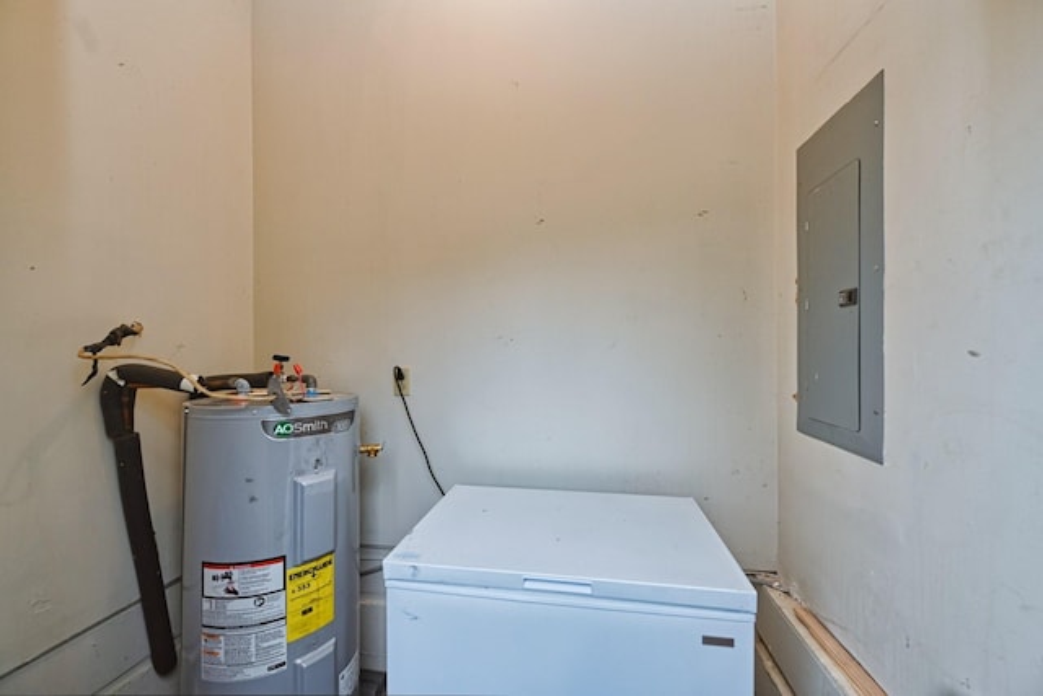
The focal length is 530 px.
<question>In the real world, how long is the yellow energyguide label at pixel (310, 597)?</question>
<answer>0.8 ft.</answer>
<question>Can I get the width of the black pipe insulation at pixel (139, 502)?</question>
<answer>0.2 ft.</answer>
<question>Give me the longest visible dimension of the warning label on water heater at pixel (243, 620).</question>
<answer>1.0 ft.</answer>
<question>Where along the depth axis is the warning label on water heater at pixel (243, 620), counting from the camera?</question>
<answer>4.6 ft.</answer>
